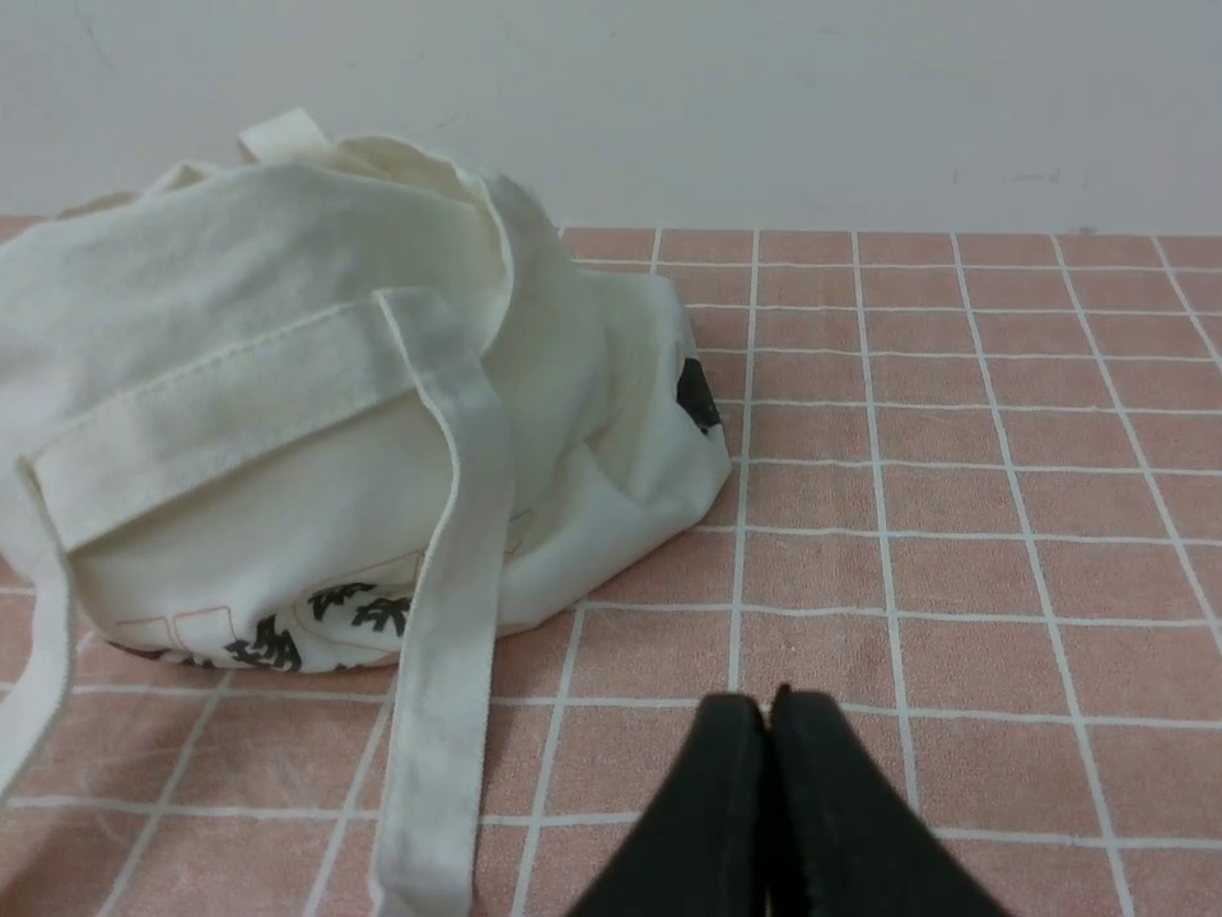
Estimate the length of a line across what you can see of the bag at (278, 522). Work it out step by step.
Physical span ≈ 19.3 cm
Edges: (1, 552), (726, 476)
Span in pixels = √((726 − 1)² + (552 − 476)²) = 729 px
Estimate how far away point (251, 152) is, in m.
0.398
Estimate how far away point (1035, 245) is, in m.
0.526
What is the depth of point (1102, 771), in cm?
11.2
